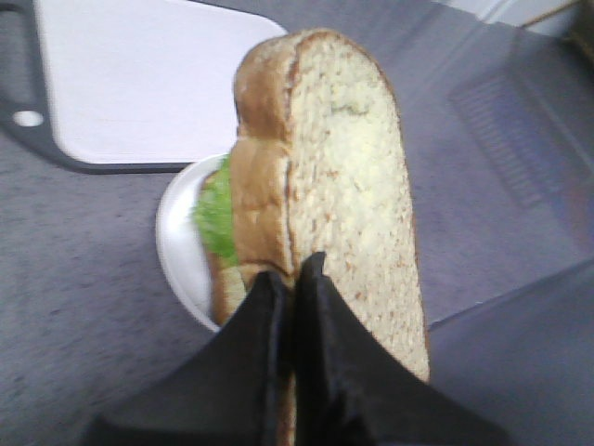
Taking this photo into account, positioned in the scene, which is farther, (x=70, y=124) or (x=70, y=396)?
(x=70, y=124)

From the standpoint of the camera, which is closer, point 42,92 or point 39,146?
point 39,146

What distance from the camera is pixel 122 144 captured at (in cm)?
38.0

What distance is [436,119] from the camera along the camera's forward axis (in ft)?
2.317

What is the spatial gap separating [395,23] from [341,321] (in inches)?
32.91

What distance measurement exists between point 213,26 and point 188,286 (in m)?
0.335

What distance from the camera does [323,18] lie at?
0.705 metres

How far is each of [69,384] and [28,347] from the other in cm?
3.2

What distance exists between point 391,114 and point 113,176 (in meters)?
0.266

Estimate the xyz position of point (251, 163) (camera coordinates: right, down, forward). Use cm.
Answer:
(-1.2, -1.0, 12.1)

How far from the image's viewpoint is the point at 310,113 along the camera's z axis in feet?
0.431

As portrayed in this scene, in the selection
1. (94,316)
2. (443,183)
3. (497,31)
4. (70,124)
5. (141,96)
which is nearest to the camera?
(94,316)

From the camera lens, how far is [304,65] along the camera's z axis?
12.9 cm

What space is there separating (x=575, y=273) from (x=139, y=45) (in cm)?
64.1

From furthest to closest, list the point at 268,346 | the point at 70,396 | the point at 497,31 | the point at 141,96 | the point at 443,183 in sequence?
the point at 497,31 > the point at 443,183 > the point at 141,96 > the point at 70,396 > the point at 268,346

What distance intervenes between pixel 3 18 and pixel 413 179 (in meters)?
0.462

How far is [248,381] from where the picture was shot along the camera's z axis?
0.224 feet

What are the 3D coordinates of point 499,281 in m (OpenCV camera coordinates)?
(0.244, 0.095, 0.553)

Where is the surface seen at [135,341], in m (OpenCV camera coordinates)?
(-0.108, 0.092, 0.305)

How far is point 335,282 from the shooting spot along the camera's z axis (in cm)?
14.1

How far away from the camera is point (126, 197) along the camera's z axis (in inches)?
14.24

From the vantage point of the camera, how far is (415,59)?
0.793 metres
